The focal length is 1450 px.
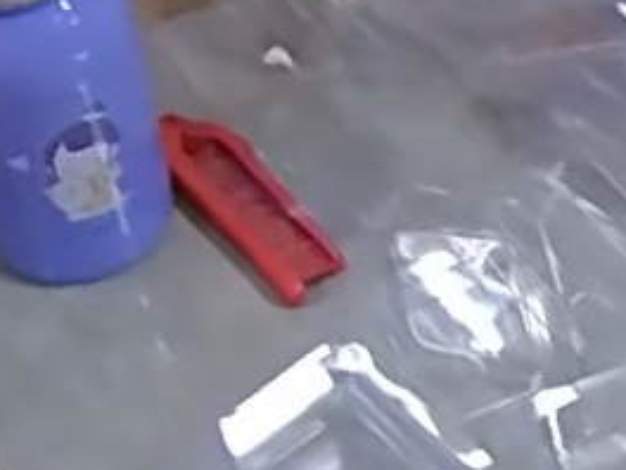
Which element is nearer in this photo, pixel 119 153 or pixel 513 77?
pixel 119 153

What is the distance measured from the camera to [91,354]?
1.772 ft

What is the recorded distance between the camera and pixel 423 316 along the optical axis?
51.3 centimetres

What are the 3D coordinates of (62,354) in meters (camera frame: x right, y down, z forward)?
(-0.094, 0.045, 0.542)

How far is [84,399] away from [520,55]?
0.23 meters

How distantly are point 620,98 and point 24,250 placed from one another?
24.0cm

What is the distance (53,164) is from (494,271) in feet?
0.53

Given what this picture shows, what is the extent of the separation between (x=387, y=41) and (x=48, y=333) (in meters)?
0.19

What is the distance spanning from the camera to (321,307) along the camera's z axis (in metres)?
0.53

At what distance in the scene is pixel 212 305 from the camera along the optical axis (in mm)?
547

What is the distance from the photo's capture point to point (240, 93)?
2.088ft

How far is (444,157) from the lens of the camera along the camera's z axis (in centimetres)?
59.9

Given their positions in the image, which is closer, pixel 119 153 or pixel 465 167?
pixel 119 153

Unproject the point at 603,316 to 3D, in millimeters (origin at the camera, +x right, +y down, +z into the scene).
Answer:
(102, 29, 513)

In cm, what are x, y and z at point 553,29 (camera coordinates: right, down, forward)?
(9.8, -8.3, 58.9)

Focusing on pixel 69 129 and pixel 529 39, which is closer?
pixel 69 129

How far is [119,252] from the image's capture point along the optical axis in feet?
1.81

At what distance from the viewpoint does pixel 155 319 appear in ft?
1.79

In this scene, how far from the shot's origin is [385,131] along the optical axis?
613 millimetres

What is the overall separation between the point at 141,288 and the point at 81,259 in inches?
1.07

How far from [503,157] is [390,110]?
0.06 metres
